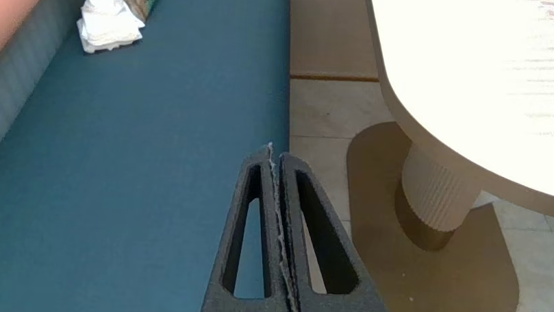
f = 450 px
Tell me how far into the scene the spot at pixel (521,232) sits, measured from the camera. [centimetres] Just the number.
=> 123.8
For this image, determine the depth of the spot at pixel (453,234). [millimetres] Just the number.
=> 1225
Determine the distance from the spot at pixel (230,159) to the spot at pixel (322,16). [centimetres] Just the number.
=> 99.8
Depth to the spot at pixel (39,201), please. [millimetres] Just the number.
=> 678
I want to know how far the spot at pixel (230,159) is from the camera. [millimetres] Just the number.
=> 758
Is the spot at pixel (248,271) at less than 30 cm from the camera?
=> nope
